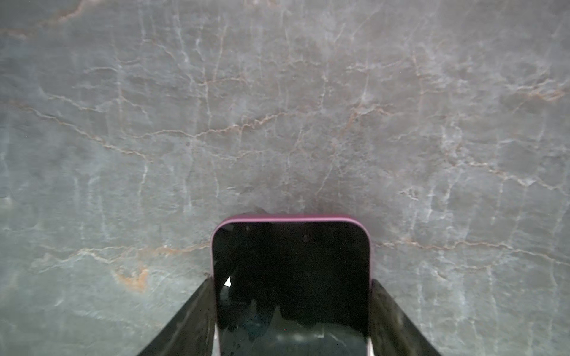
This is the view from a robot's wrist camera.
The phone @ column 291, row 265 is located 19 mm from the end effector's fingertips.
